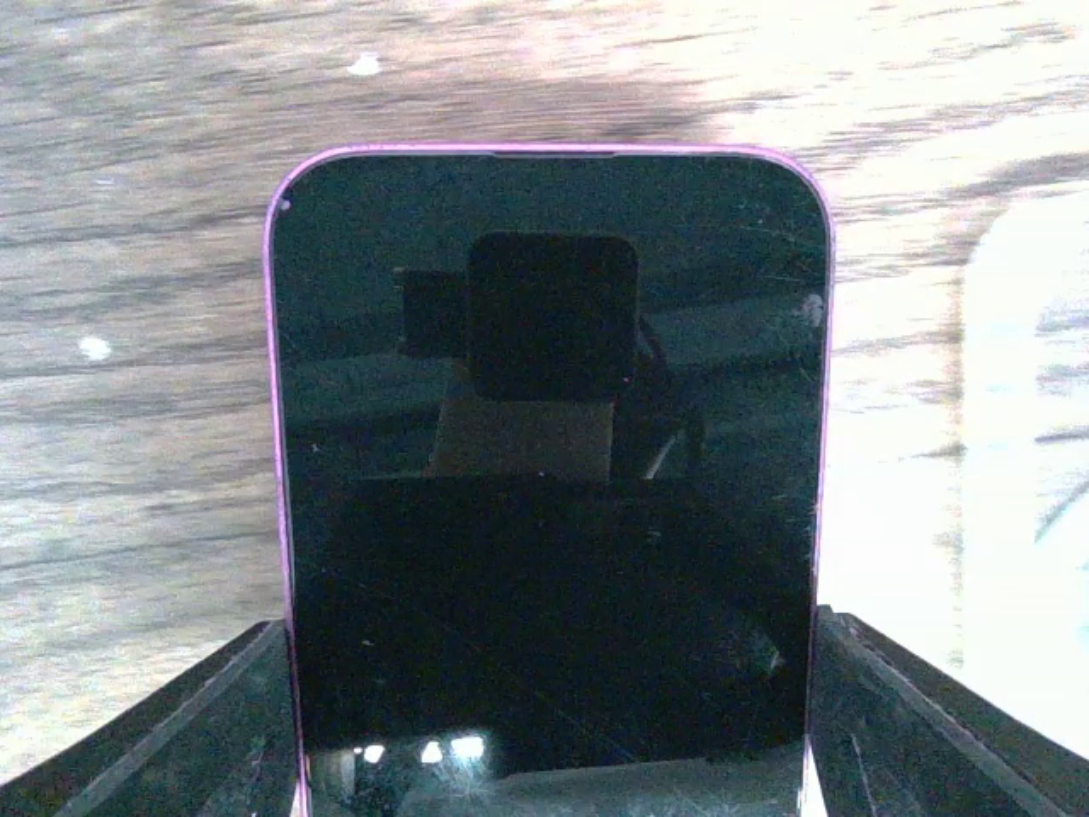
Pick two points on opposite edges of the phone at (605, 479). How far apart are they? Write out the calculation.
Physical size ≈ 7.0 cm
Edge pixels: (279, 481), (819, 478)
Size in the image = √((819 − 279)² + (481 − 478)²) = 540 px
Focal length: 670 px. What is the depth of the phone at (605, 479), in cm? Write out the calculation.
Distance from the camera = focal length × physical size / size in the image = 670 × 7.0 / 540 = 8.7 cm
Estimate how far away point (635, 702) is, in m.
0.090
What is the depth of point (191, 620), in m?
0.113
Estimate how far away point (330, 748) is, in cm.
8.9
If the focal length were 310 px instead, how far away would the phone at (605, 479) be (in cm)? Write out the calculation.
Distance from the camera = focal length × physical size / size in the image = 310 × 7.0 / 540 = 4.0 cm
